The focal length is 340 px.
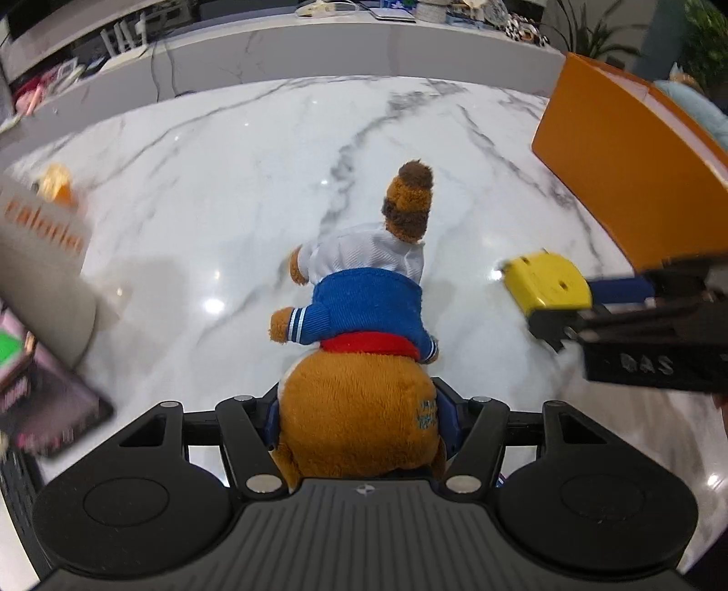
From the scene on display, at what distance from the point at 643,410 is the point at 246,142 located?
384 mm

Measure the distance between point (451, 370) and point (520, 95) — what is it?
16.64 inches

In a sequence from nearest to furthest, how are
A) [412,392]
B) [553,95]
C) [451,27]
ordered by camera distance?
[412,392] → [553,95] → [451,27]

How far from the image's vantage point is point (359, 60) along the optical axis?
39.06 inches

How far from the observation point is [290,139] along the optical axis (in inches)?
10.80

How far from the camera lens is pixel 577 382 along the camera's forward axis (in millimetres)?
174

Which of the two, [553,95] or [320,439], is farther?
[553,95]

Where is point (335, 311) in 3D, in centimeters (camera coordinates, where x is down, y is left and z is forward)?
(0.2, 1.1, 11.9)

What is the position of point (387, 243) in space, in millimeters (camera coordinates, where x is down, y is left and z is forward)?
(-23, -8, 126)

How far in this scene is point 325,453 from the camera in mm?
98

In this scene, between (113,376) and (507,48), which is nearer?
(113,376)

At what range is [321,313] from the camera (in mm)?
120

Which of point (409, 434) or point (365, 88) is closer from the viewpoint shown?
point (409, 434)

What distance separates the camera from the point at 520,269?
7.37 inches

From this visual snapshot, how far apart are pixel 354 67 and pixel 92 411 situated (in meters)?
1.279

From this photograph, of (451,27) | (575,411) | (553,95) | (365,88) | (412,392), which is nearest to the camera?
(575,411)

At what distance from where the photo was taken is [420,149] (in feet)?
0.902

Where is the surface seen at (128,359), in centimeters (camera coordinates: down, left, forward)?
(3.2, 14.2, 16.6)

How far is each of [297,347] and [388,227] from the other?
0.085 metres

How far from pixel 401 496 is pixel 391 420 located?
0.043 m

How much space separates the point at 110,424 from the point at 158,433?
0.113m

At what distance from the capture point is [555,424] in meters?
0.079

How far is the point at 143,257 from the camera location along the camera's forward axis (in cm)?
20.3
